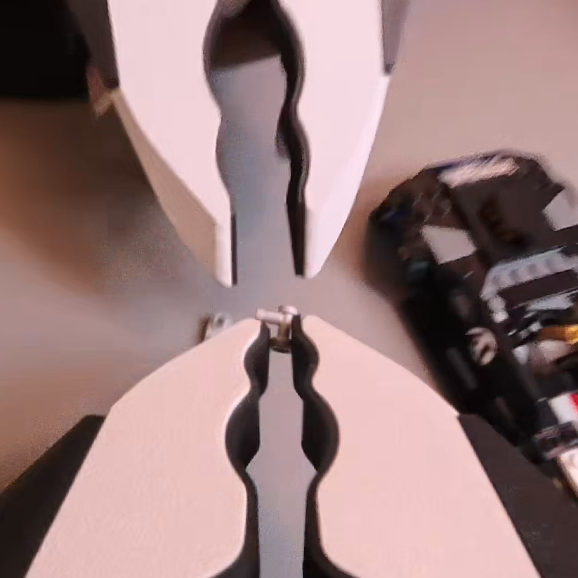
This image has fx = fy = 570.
i need the depth for point 477,10
Around 322 millimeters
Give me the direct distance from point 38,218 to point 166,18.
Around 99 millimeters
How far does point 29,163 lie from the point of view of this shot?
Around 224 millimeters
Of the two, point 29,333 and point 126,179, which one is farther back?
Point 126,179
From the camera's viewpoint, is point 278,540 closer in than point 38,218?
Yep
Find the depth of point 166,18.
Around 146 millimeters
If you measured straight from point 477,10 to point 29,333 with a ruler, what would you get?
Around 280 millimeters
Based on this photo, what's the distance between point 278,540 and point 29,163?
Around 168 millimeters
